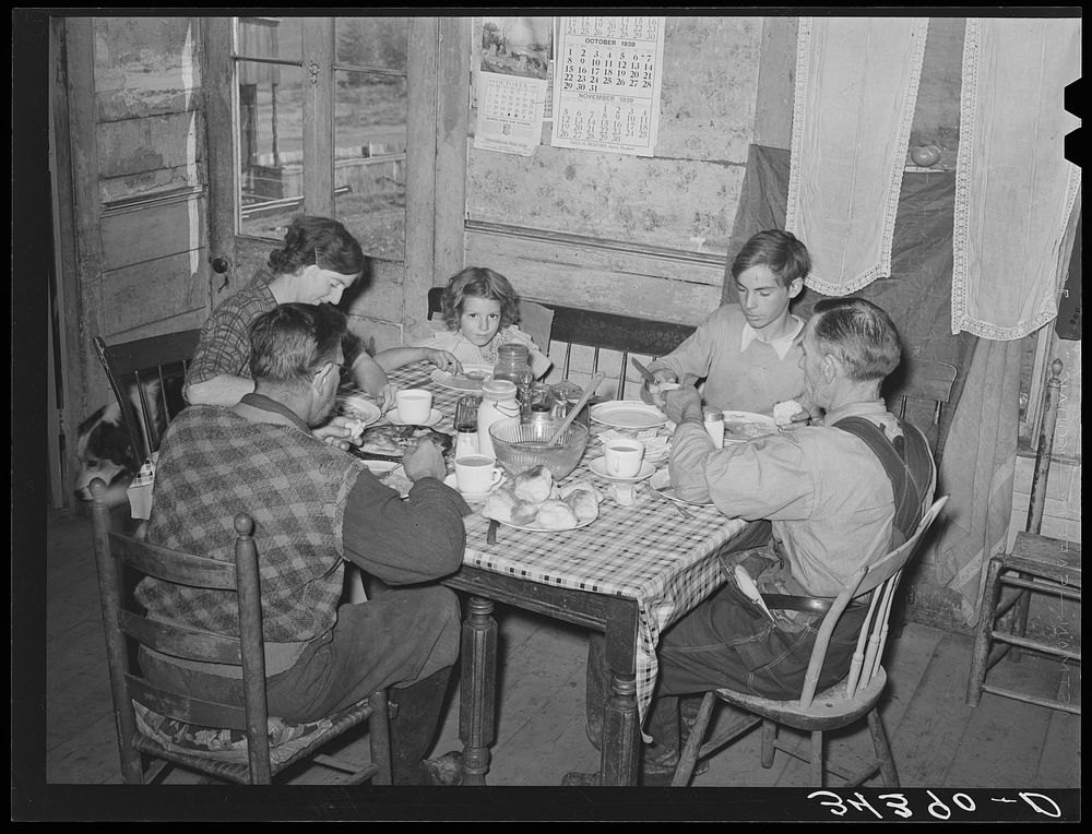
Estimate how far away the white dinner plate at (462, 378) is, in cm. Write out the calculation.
Edge pixels: (430, 377), (491, 377)
True size: about 22.1 cm
Size in pixels = 491 - 430 = 61 px
Focal length: about 1170 px
Distance from the camera = focal length * true size / size in pixels = 1170 * 22.1 / 61 = 423.9 cm
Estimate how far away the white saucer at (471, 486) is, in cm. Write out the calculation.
Edge pixels: (445, 483), (497, 479)
True size: about 14.1 cm
Size in pixels = sqrt((497 - 445)^2 + (483 - 479)^2) = 52 px
Distance from the camera = focal length * true size / size in pixels = 1170 * 14.1 / 52 = 317.2 cm
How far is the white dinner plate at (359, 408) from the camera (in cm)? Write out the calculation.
Edge pixels: (338, 398), (380, 418)
True size: about 15.3 cm
Size in pixels = sqrt((380 - 338)^2 + (418 - 398)^2) = 47 px
Distance from the camera = focal length * true size / size in pixels = 1170 * 15.3 / 47 = 380.9 cm
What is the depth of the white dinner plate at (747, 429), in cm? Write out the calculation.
Edge pixels: (724, 433), (778, 428)
True size: about 17.4 cm
Size in pixels = sqrt((778 - 724)^2 + (433 - 428)^2) = 54 px
Distance from the camera = focal length * true size / size in pixels = 1170 * 17.4 / 54 = 377.0 cm
